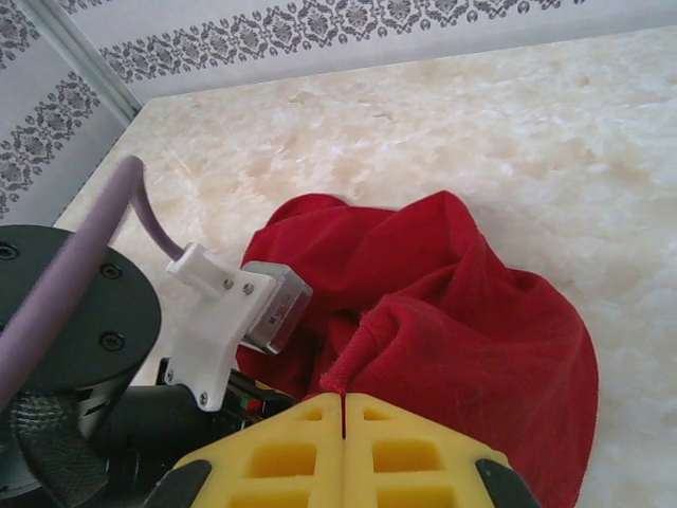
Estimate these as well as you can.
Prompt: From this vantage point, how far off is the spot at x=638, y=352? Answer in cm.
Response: 29 centimetres

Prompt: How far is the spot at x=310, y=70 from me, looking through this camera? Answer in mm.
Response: 653 millimetres

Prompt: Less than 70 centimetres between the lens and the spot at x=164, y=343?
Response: Yes

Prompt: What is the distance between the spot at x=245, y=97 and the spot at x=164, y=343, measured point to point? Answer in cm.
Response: 43 centimetres

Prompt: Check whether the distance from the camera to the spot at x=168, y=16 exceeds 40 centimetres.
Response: Yes

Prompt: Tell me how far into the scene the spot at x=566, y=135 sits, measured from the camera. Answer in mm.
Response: 419 millimetres

